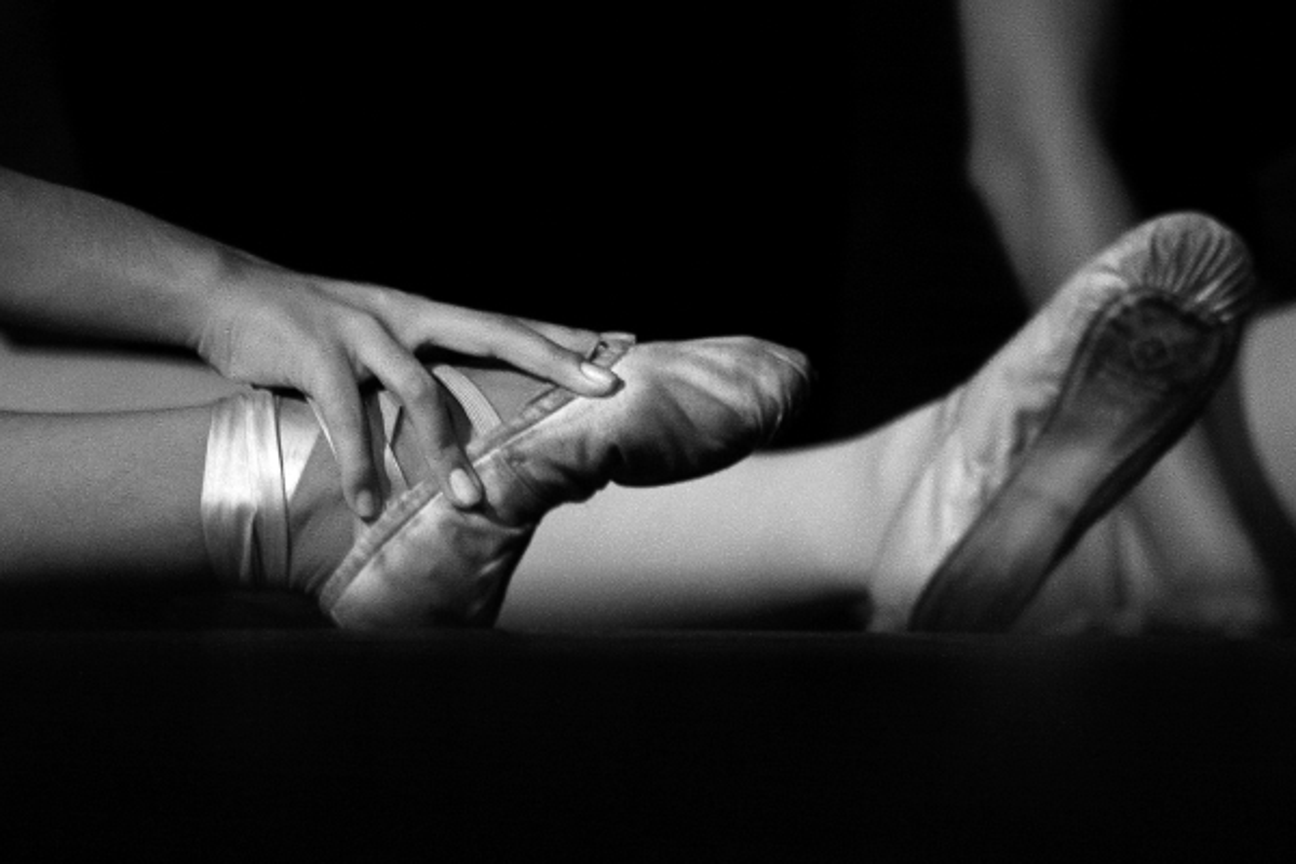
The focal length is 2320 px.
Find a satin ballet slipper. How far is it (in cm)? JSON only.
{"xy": [513, 471], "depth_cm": 91.3}
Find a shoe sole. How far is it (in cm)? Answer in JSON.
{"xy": [1083, 454], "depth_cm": 106.0}
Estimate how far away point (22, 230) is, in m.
0.963
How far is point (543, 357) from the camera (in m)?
0.918
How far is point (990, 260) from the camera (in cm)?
151.1
